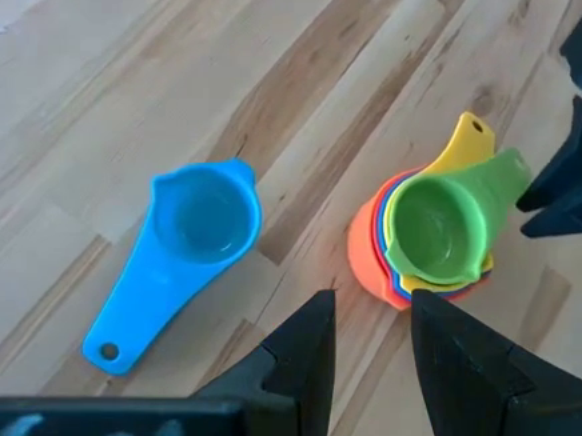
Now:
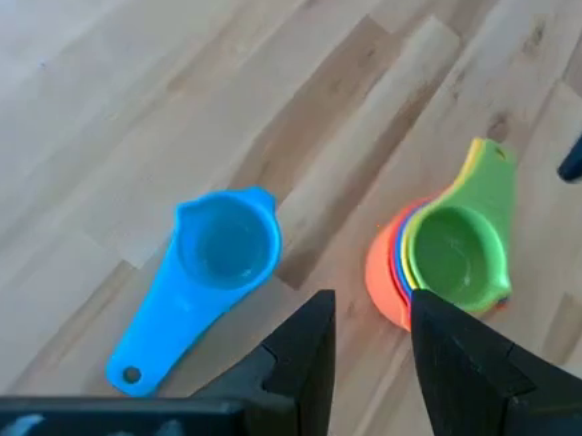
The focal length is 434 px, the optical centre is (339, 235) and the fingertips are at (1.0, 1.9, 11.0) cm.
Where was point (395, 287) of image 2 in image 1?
[378, 262]
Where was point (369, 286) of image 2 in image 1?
[351, 260]
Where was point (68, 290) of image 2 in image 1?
[41, 265]
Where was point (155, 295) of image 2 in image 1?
[131, 270]
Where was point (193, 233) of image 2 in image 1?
[170, 207]
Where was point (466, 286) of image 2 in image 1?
[447, 259]
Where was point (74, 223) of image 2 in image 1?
[44, 196]
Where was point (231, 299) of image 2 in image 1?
[210, 274]
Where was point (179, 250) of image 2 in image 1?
[156, 224]
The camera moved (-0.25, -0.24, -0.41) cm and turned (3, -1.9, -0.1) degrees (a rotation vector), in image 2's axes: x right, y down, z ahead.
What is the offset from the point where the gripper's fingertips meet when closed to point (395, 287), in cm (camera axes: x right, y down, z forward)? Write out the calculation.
In image 1: (378, 262)
Lens distortion: small
Corrected for the turn = (378, 262) rotated by (-3, 1.9, 0.1) degrees = (393, 285)
Disparity in x = 393 − 395 = -2 px, too small to triangulate
Depth by eye ≈ 25.3 cm
Right of the camera = (x − centre x) × depth ÷ focal length = (395 − 339) × 25.3 ÷ 434 = 3.3 cm
Down from the camera = (y − centre y) × depth ÷ focal length = (287 − 235) × 25.3 ÷ 434 = 3.0 cm
Offset = (right, down, depth) − fingertips = (3.3, 3.0, 25.3) − (1.0, 1.9, 11.0) = (2.3, 1.1, 14.3) cm
Would closing now pinch that exact spot? no
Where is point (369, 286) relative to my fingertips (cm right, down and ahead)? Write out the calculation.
In image 1: (351, 260)
Lens distortion: small
Corrected for the turn = (351, 260) rotated by (-3, 1.9, 0.1) degrees = (365, 283)
Disparity in x = 365 − 369 = -4 px, too small to triangulate
Depth by eye ≈ 29.5 cm
Right of the camera = (x − centre x) × depth ÷ focal length = (369 − 339) × 29.5 ÷ 434 = 2.0 cm
Down from the camera = (y − centre y) × depth ÷ focal length = (286 − 235) × 29.5 ÷ 434 = 3.5 cm
Offset = (right, down, depth) − fingertips = (2.0, 3.5, 29.5) − (1.0, 1.9, 11.0) = (1.0, 1.6, 18.5) cm
Would closing now pinch that exact spot? no
